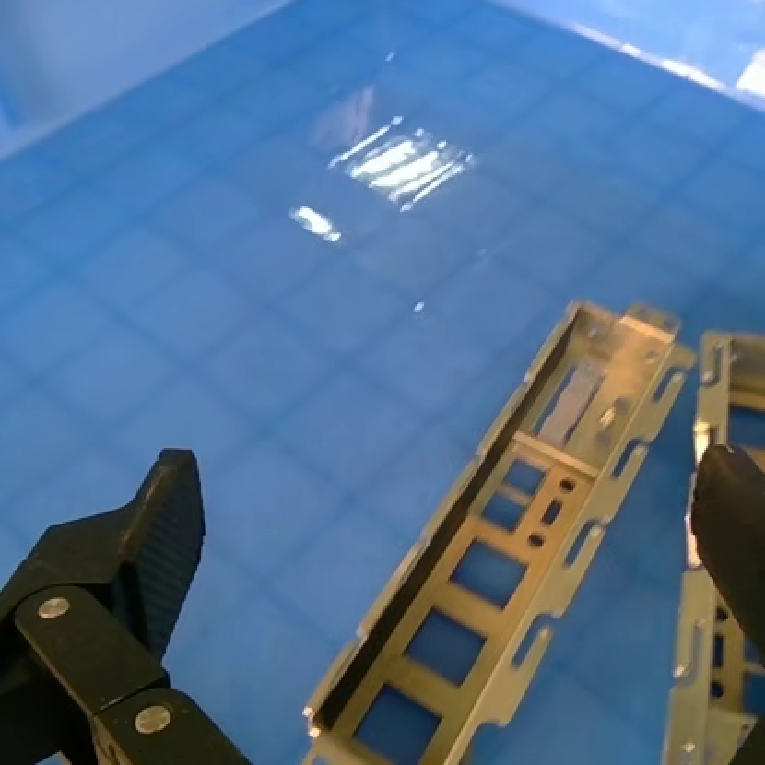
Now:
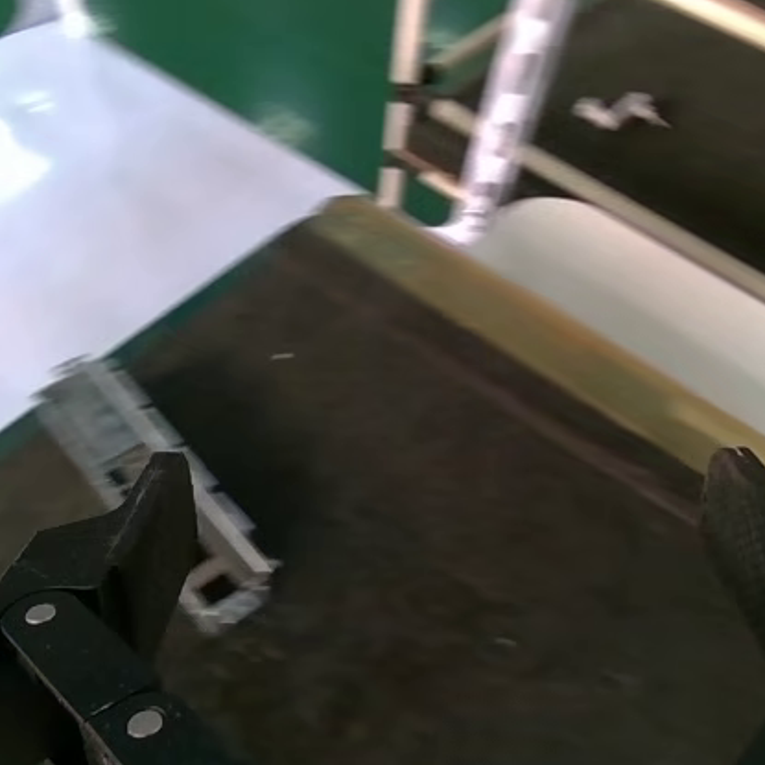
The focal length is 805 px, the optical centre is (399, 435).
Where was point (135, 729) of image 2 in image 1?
on the gripper
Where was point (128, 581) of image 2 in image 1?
on the gripper
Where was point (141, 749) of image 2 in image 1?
on the gripper
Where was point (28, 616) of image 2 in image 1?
on the gripper
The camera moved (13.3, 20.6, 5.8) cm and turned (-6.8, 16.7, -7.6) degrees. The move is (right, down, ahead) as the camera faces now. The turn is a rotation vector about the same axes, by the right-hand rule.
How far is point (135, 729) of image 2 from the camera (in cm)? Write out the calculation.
Same point in image 1: it moves with the camera, so can't triangulate
Depth by eye: about 8.2 cm
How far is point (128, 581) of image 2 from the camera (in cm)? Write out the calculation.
Same point in image 1: it moves with the camera, so can't triangulate
Depth by eye: about 12.0 cm
